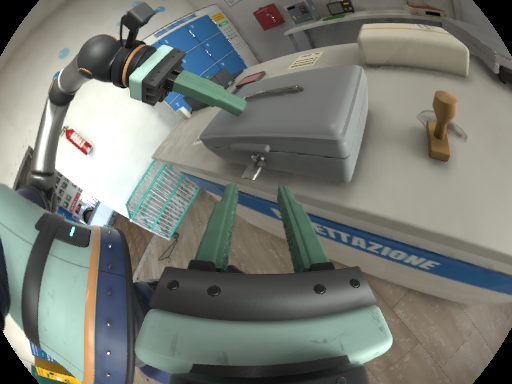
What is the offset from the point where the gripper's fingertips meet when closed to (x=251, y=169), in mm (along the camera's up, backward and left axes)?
(31, -65, 8)

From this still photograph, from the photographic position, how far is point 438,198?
112 millimetres

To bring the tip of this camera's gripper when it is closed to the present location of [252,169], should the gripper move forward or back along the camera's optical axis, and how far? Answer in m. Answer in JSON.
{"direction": "forward", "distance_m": 0.064}

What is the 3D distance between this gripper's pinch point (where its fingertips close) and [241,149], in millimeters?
81

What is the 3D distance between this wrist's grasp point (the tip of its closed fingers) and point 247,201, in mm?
441

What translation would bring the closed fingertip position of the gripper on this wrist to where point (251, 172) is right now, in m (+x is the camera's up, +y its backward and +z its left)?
(0.026, -0.061, 0.008)

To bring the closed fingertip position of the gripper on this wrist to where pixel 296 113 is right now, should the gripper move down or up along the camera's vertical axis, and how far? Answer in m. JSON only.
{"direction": "up", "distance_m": 0.083}

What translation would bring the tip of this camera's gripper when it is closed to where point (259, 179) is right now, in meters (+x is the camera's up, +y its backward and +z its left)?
(0.019, -0.097, -0.004)

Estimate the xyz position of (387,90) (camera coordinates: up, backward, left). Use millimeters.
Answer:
(187, -218, -242)

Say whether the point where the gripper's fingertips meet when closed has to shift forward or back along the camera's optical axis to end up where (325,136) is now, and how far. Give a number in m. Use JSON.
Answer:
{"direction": "back", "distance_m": 0.031}

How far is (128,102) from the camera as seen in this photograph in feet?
4.695

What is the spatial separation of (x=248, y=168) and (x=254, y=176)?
2.1cm

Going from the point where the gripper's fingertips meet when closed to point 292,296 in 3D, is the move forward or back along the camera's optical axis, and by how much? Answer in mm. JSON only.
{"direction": "back", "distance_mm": 118}

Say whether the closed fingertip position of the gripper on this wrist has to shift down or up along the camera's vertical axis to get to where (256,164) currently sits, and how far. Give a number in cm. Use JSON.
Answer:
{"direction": "up", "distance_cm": 3.8}

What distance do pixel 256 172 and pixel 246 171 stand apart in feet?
0.059

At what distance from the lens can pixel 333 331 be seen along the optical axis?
36mm

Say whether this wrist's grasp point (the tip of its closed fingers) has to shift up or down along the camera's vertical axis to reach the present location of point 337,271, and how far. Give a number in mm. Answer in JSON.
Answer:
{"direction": "down", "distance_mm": 31}

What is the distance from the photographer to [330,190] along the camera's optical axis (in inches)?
7.63

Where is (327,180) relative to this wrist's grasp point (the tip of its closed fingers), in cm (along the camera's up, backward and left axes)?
(1.5, -3.5, -8.6)

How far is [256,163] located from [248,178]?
2.5cm
